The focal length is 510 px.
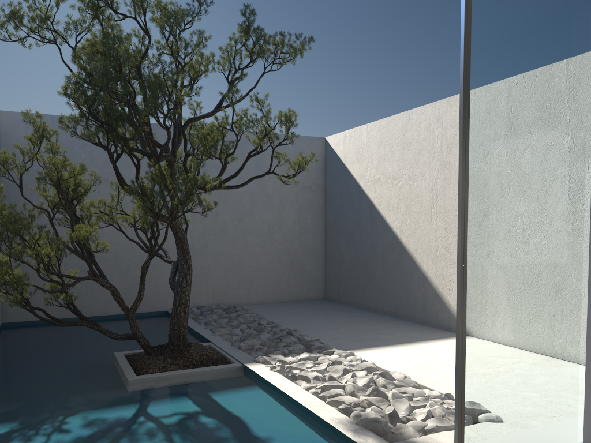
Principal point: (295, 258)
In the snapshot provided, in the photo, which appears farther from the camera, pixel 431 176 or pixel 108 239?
pixel 108 239

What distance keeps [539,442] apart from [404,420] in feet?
2.76

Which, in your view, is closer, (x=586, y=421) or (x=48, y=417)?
(x=586, y=421)

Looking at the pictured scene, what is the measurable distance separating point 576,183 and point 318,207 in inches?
240

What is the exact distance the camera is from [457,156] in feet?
19.3

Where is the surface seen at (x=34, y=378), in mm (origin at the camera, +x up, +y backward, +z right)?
(-1031, -4377, -2239)

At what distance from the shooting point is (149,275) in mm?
7490

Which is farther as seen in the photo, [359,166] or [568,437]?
[359,166]

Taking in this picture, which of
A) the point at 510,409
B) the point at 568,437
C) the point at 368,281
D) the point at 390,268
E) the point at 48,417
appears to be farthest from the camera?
the point at 368,281

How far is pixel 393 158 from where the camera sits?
22.8 feet

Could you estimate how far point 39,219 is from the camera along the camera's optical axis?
682 cm

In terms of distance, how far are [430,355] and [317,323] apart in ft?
6.27

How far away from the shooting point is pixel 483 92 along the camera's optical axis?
2.36m

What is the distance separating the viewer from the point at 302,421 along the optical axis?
339 cm

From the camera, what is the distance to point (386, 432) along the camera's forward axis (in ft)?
10.1

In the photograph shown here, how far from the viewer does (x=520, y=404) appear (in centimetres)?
258

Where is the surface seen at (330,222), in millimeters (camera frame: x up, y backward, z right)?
(605, -8536, 594)

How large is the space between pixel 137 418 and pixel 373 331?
327 cm

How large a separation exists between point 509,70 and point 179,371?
3411 millimetres

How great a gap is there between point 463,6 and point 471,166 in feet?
2.32

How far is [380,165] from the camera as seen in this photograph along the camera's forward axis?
7.24 metres

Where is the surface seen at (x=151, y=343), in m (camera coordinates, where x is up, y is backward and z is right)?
(-0.95, -5.69, -1.61)

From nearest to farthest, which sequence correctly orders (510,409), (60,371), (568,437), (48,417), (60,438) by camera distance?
(510,409)
(568,437)
(60,438)
(48,417)
(60,371)
